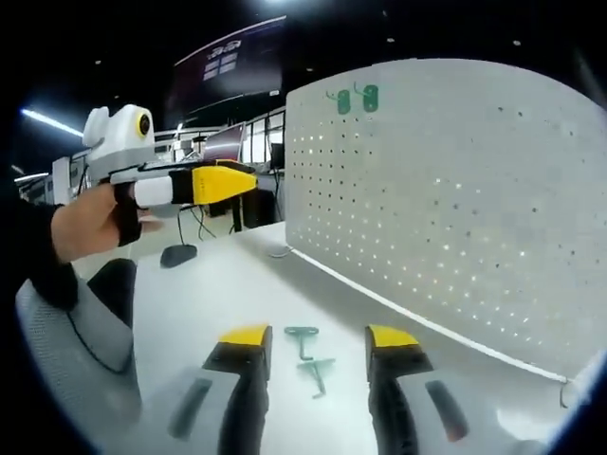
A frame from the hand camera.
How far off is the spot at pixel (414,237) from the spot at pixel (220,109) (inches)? 28.9 inches.
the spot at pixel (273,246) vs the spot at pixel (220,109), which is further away The spot at pixel (220,109).
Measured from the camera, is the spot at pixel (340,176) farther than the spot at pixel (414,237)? Yes.
